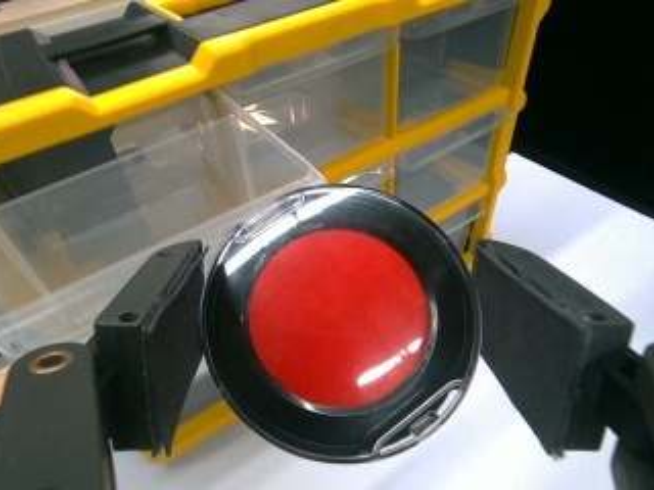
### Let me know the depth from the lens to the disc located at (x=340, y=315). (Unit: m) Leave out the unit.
0.079

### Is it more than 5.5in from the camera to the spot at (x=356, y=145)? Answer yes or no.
yes

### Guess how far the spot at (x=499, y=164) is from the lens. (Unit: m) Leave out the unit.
0.425

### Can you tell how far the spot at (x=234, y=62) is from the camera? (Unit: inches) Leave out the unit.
8.4

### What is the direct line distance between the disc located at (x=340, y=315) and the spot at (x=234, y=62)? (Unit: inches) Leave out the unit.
6.9

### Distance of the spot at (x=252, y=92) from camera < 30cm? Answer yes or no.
yes

